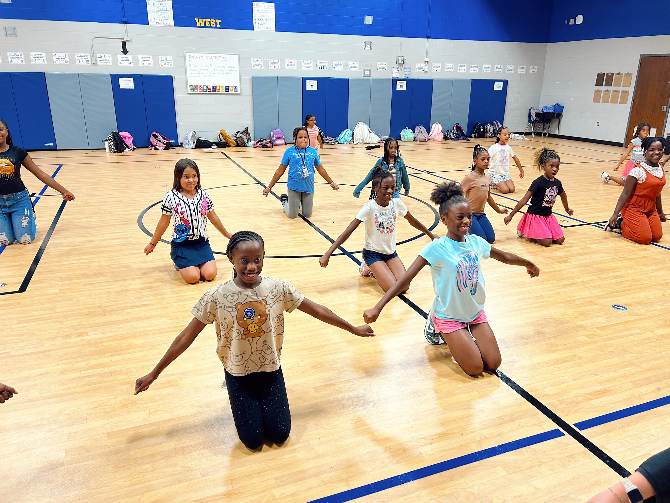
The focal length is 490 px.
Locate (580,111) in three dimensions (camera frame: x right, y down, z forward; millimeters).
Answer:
(8293, -4718, 16422)

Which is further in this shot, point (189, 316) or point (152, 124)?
point (152, 124)

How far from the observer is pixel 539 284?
4625 millimetres

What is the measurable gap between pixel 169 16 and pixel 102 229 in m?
9.34

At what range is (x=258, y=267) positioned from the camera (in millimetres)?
2299

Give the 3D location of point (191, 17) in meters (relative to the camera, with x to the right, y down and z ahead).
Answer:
(-3.92, -6.39, 13.29)

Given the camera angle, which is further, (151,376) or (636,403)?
(636,403)

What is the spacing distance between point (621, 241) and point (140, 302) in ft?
18.0

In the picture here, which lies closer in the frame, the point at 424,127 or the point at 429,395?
the point at 429,395

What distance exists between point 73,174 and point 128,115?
163 inches

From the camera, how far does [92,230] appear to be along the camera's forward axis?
6137 mm

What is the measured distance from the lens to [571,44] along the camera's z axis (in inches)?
654

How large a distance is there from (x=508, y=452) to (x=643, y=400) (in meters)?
1.03

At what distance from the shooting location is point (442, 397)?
9.58ft

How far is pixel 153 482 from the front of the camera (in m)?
2.24

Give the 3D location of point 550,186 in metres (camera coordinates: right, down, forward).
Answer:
(2.57, -0.78, 5.82)

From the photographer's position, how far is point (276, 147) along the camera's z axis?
14.5m

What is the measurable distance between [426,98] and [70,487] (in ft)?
52.9

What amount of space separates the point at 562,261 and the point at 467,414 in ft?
10.3

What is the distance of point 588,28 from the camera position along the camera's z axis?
15.9 m

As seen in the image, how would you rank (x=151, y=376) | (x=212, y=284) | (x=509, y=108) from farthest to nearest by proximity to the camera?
(x=509, y=108) → (x=212, y=284) → (x=151, y=376)

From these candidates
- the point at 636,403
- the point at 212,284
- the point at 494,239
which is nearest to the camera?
the point at 636,403

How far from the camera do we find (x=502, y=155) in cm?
855
